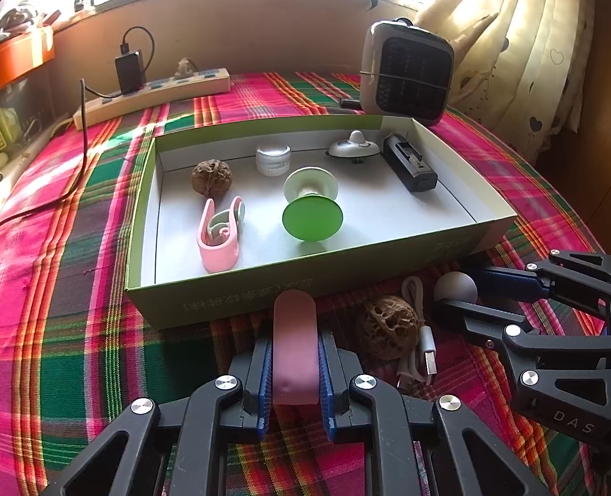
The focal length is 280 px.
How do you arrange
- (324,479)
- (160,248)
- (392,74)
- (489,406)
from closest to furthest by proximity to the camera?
(324,479), (489,406), (160,248), (392,74)

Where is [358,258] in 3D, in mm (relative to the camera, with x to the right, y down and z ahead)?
(24, 5, 122)

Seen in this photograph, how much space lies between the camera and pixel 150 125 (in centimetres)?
27.4

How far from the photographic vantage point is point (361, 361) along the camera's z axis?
12.1cm

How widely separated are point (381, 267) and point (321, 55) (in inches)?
21.39

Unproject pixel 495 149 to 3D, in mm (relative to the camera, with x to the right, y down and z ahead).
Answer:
(297, -156, 337)

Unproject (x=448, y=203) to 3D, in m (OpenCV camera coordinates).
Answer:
(0.120, -0.038, 0.208)

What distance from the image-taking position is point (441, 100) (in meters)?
0.28

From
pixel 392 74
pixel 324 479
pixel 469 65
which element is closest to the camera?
pixel 324 479

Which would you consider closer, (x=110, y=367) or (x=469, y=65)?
(x=110, y=367)

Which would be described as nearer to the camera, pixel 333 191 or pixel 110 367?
pixel 110 367

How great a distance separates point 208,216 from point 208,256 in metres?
0.03

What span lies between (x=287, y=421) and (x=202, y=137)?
0.20m

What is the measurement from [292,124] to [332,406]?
20.6cm

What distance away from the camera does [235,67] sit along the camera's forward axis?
0.46 m

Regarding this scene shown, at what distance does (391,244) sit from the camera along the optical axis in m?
0.12

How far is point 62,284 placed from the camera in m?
0.13

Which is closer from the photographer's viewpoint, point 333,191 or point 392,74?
point 333,191

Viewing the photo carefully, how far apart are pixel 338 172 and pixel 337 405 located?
181mm

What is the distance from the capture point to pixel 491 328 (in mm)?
103

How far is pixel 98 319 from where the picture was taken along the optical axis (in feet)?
0.39

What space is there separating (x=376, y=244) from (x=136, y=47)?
1.894 feet

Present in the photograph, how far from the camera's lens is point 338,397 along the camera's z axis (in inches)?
2.84
